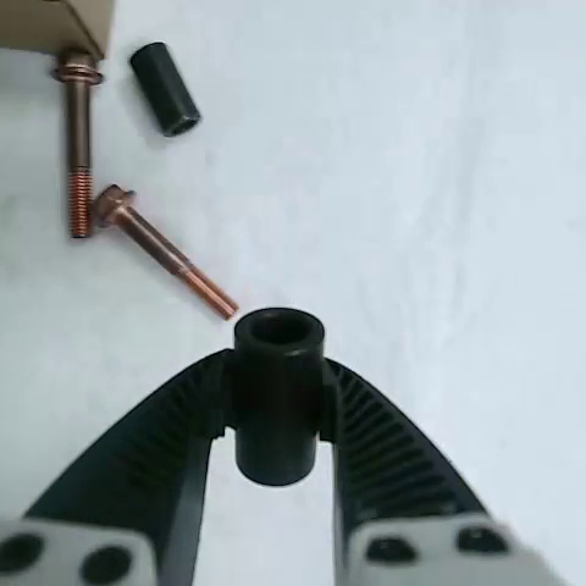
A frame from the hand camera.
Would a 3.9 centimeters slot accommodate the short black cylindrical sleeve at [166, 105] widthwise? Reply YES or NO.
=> YES.
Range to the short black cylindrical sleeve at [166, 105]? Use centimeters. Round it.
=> 22 centimeters.
